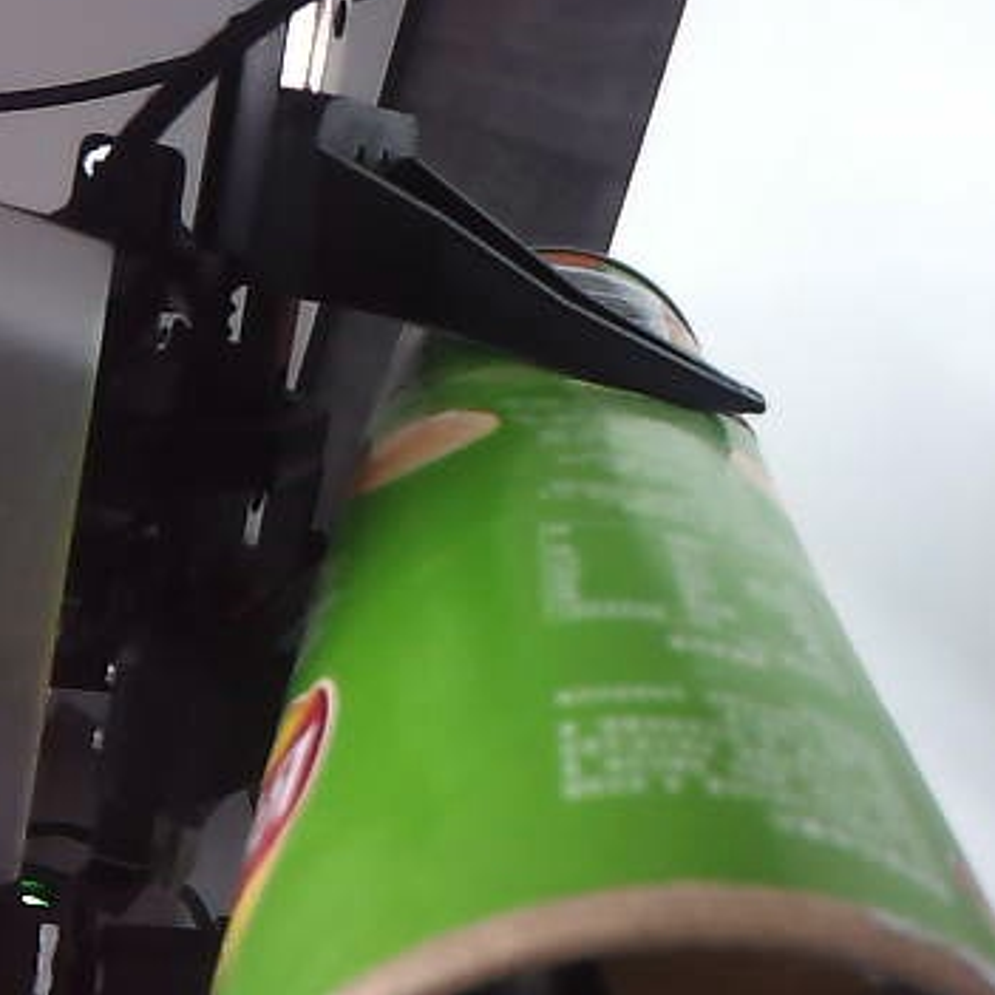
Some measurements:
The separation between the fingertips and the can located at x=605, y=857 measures 11 millimetres.
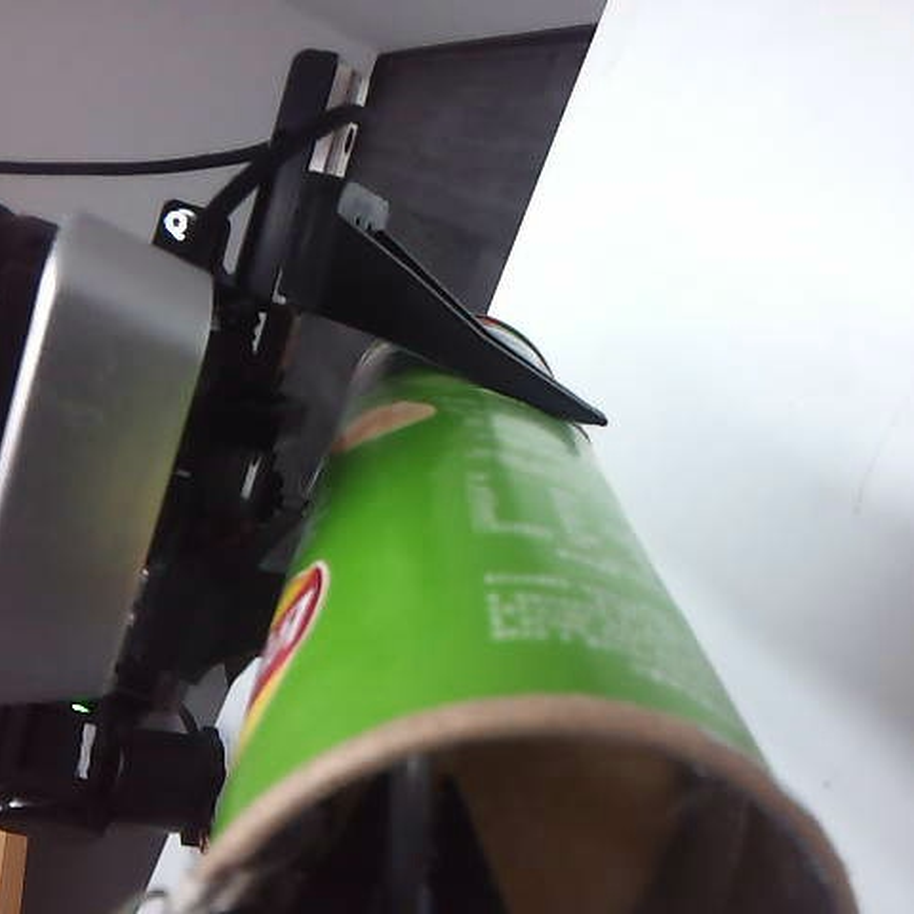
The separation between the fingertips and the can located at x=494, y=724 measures 16 millimetres.
